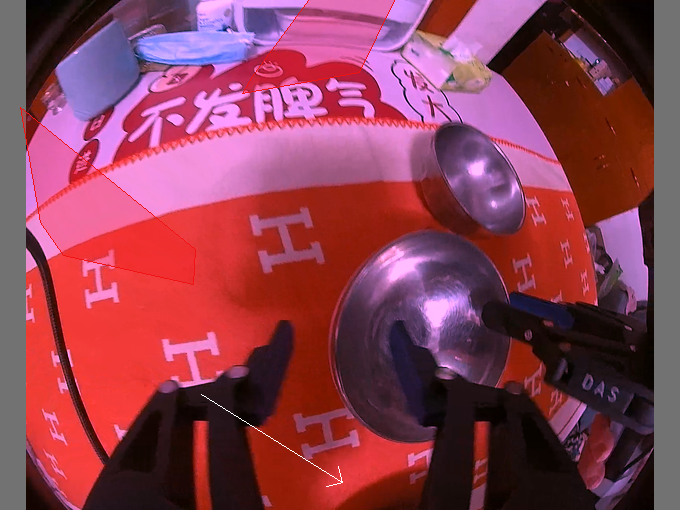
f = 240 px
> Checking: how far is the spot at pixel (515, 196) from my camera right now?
Around 17.7cm
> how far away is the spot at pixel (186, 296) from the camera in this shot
Around 14.7cm
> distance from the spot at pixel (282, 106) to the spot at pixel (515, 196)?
Around 24.3cm
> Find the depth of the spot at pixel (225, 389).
Around 6.6cm
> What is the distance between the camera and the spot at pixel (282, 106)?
Around 19.7cm
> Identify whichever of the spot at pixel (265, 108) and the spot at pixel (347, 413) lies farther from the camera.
The spot at pixel (265, 108)
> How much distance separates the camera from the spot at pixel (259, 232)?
Around 16.9cm
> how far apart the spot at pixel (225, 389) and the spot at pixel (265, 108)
Around 23.5cm
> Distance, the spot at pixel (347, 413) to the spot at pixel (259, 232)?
Around 15.0cm
